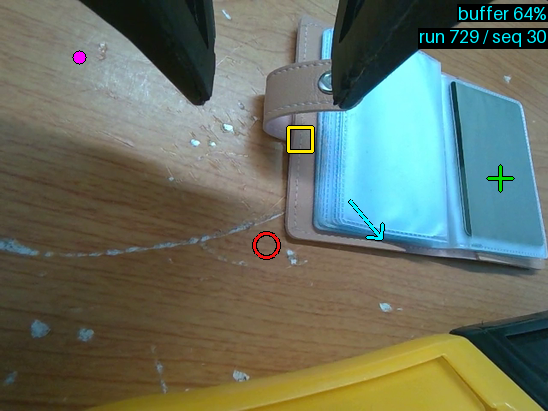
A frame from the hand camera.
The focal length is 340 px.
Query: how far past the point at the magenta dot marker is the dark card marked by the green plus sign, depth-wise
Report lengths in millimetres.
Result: Approximately 57 millimeters.
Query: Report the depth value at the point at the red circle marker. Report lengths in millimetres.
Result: Depth: 129 millimeters.
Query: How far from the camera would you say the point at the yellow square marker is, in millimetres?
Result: About 139 millimeters from the camera.
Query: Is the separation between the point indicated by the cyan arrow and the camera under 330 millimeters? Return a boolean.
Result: true
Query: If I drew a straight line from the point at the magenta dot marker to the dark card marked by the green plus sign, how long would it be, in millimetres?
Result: Approximately 200 millimeters.
